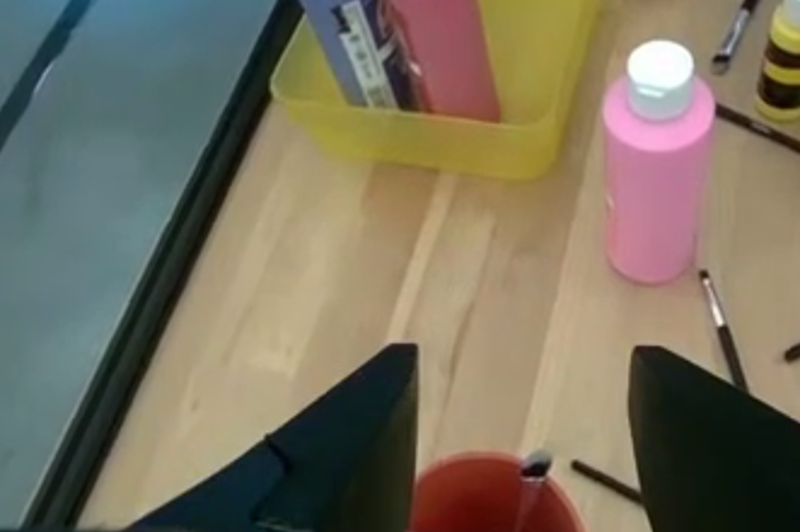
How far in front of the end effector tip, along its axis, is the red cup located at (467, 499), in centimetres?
That'd be 18.1 centimetres.

